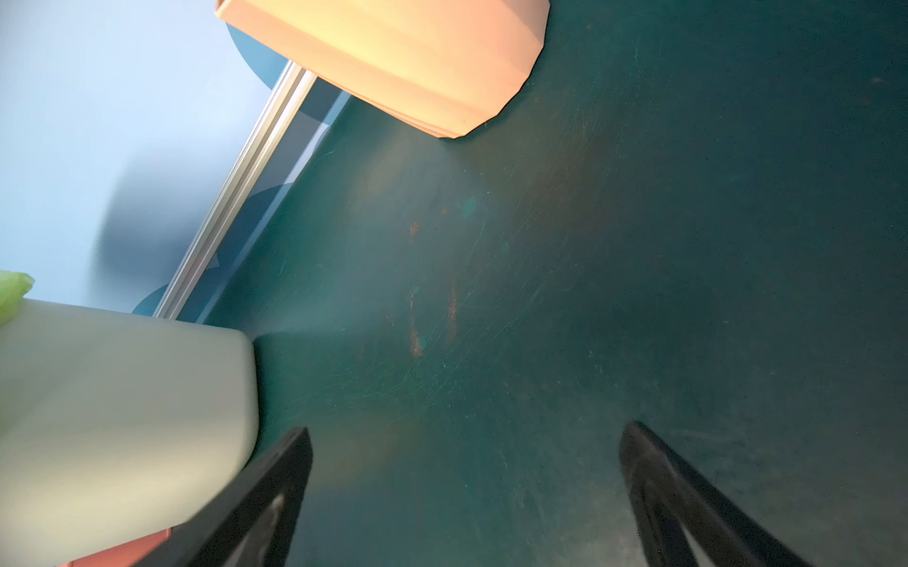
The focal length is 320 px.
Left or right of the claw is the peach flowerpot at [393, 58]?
Left

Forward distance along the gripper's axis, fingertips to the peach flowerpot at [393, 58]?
Approximately 0.178 m

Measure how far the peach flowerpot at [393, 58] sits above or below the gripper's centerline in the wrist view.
0.104 m up

